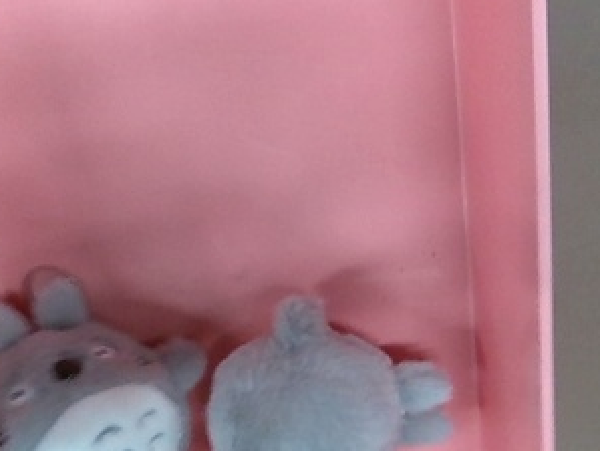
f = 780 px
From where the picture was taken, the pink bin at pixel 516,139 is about 10.2in away.
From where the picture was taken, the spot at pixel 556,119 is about 12.9in away.
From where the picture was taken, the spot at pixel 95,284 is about 14.4in away.
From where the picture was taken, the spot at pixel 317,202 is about 13.6in away.
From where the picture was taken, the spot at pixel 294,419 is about 12.3in away.
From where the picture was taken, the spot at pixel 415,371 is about 13.4in away.
